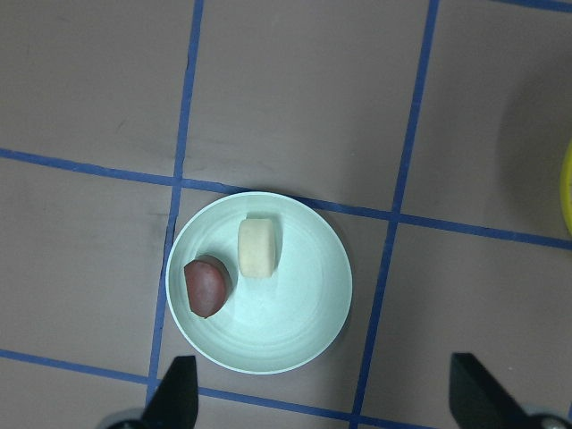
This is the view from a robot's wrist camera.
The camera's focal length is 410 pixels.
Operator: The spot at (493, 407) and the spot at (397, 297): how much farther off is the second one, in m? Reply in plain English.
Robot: Depth difference is 0.349m.
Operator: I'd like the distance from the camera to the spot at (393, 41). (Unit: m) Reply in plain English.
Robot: Approximately 0.431m.
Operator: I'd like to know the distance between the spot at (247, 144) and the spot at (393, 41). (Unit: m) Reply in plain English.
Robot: About 0.188m, straight-line.
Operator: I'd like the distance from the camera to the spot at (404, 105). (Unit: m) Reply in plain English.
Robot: Close to 0.438m.
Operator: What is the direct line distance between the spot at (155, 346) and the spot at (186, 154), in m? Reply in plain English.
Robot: Around 0.226m.
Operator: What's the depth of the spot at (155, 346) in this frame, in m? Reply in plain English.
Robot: Around 0.482m.
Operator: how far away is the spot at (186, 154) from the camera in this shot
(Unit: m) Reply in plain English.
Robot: About 0.455m from the camera.
